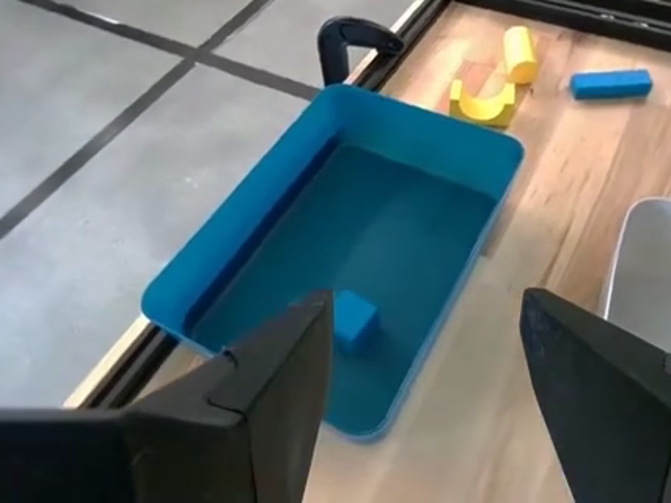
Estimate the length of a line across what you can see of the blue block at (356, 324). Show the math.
True size ≈ 4.3 cm
Edge pixels: (356, 294), (356, 354)
Apparent size = 354 - 294 = 60 px
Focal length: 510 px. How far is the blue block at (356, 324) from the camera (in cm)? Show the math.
Depth = focal length * true size / apparent size = 510 * 4.3 / 60 = 36.5 cm
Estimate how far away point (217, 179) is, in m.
1.595
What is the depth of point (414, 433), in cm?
33.9
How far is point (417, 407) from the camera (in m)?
0.349
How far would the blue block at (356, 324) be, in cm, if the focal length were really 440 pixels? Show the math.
Depth = focal length * true size / apparent size = 440 * 4.3 / 60 = 31.5 cm
